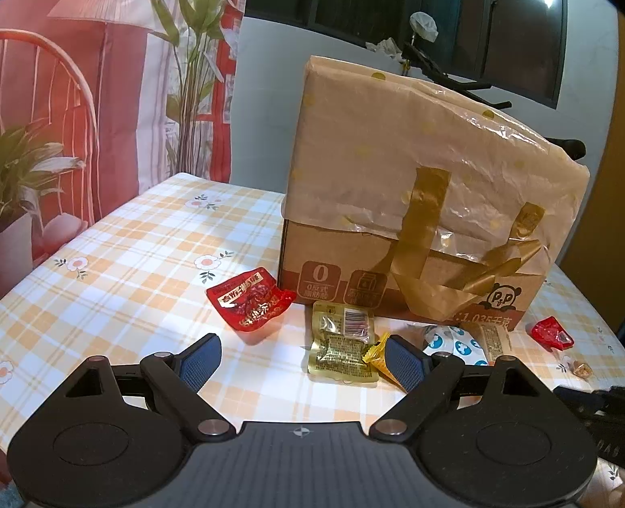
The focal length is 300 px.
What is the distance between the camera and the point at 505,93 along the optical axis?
1125 millimetres

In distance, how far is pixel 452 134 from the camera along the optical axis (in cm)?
20.1

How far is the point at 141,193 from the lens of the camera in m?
0.53

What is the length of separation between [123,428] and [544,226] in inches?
13.23

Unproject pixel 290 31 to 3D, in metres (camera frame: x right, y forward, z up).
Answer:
(-0.083, 1.024, 0.947)

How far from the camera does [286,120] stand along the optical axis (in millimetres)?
1232

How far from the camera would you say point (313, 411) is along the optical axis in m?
0.20

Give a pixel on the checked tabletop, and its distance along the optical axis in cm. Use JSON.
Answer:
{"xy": [127, 251], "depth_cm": 32.3}

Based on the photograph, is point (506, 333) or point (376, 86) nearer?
point (376, 86)

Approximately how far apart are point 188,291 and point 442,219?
250 mm

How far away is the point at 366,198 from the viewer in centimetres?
23.8

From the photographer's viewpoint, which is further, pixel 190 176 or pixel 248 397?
pixel 190 176

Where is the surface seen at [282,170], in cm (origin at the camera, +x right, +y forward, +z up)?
(-13.4, 134.7, 38.5)

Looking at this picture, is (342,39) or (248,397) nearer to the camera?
(248,397)

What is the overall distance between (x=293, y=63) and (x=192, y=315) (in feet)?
4.04

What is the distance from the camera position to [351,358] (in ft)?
0.80

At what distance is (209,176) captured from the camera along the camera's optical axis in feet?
2.56

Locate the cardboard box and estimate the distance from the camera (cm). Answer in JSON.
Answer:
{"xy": [421, 203], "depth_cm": 23.4}

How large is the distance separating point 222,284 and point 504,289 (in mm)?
300
